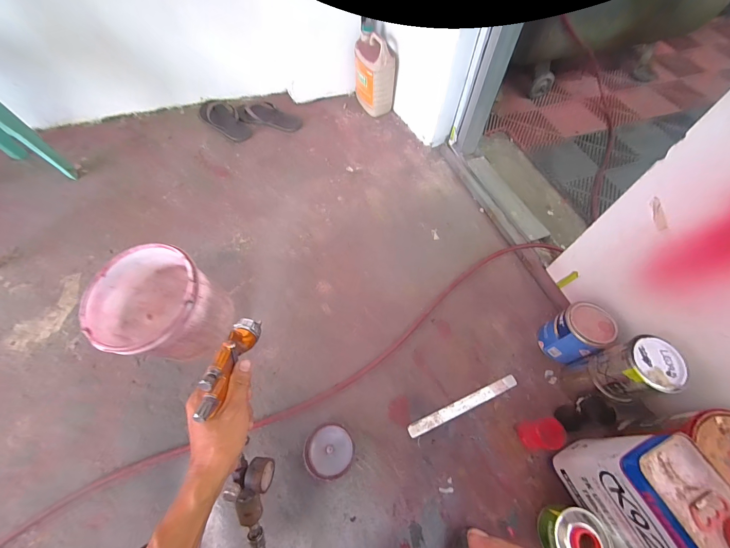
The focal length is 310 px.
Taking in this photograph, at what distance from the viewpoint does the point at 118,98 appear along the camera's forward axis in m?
1.178

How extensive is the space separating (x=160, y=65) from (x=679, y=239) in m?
1.659

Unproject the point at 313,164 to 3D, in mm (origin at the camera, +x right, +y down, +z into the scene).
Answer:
(-184, -392, 1104)

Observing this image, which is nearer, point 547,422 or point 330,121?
point 547,422

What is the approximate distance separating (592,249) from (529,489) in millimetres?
546

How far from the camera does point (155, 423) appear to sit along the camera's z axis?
0.675 m

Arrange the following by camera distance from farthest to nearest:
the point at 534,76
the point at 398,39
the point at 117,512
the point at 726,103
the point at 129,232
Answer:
1. the point at 534,76
2. the point at 398,39
3. the point at 129,232
4. the point at 117,512
5. the point at 726,103

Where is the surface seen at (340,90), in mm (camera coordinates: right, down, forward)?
(-102, -776, 1304)

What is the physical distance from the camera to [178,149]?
1132 mm

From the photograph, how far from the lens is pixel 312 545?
58.4 cm

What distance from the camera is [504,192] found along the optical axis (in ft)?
3.369

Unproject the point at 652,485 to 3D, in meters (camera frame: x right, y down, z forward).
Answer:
(0.409, 0.301, 0.436)

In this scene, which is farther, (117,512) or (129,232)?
(129,232)

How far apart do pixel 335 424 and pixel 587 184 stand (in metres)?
1.150

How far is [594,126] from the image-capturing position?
4.191ft

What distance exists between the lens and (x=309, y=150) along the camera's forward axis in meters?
1.147

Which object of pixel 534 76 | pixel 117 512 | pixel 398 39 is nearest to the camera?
pixel 117 512

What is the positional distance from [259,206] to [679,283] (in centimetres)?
105.5

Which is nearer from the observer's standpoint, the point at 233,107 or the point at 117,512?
the point at 117,512

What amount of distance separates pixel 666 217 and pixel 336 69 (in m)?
1.216

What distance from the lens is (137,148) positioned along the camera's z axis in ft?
3.746

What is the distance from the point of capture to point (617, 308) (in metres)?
0.704

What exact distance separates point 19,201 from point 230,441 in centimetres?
117.3
